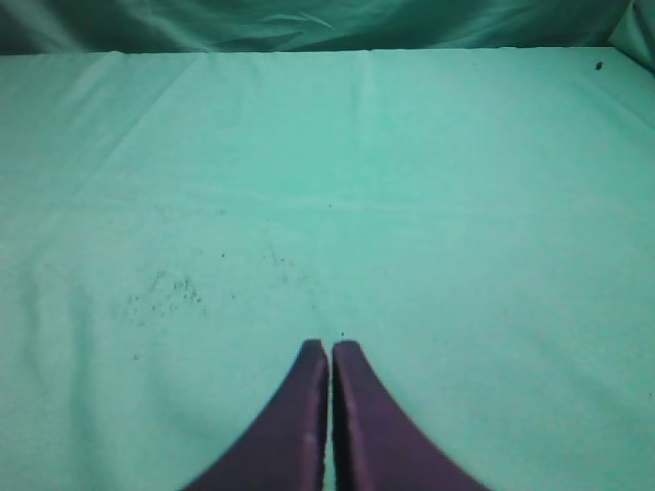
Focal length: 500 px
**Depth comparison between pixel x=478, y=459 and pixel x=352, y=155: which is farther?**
pixel x=352, y=155

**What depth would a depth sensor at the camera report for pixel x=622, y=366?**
26.3 cm

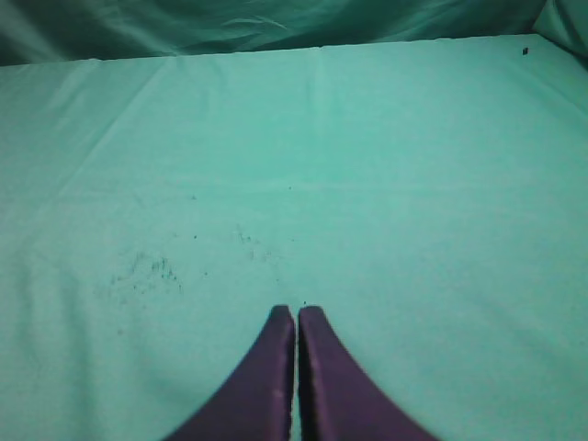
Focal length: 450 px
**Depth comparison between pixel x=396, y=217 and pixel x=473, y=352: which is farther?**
pixel x=396, y=217

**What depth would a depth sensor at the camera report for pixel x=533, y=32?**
59.9 cm

